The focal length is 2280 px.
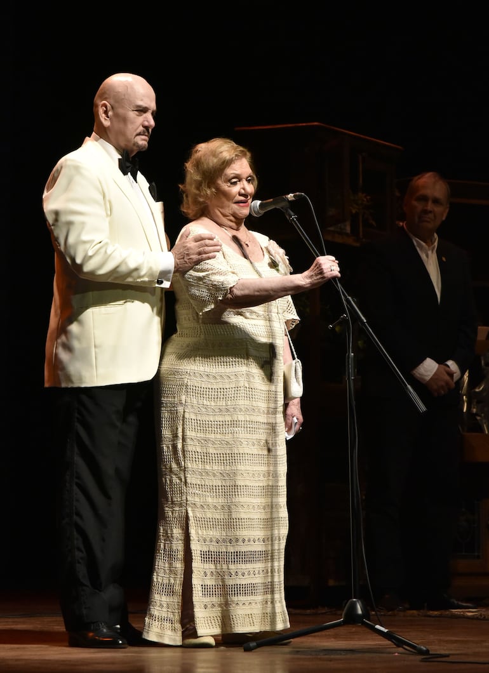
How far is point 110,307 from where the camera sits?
6.86 m

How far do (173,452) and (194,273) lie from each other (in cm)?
56

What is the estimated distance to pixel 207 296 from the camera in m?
7.05

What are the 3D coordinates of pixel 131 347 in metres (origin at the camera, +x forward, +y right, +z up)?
(6.85, -0.34, -0.03)

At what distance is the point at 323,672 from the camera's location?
5551 millimetres

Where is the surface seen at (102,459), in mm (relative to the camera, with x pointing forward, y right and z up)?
(6785, -423, -366)

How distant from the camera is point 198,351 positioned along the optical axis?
284 inches

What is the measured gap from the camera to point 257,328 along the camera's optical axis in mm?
7312

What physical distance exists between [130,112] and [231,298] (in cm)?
66

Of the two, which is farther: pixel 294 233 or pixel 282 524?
pixel 294 233

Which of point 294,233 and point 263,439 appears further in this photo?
point 294,233

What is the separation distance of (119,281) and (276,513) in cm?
97

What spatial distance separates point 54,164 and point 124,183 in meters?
4.34

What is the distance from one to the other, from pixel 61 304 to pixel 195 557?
2.86ft

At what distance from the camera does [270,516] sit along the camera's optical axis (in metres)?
7.16

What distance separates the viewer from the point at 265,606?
278 inches

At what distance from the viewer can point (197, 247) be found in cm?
691

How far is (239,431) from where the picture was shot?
7086mm

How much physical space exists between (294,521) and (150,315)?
10.6 feet

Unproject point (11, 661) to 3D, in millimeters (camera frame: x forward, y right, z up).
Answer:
(6023, -617, -859)

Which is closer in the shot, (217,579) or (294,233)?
(217,579)
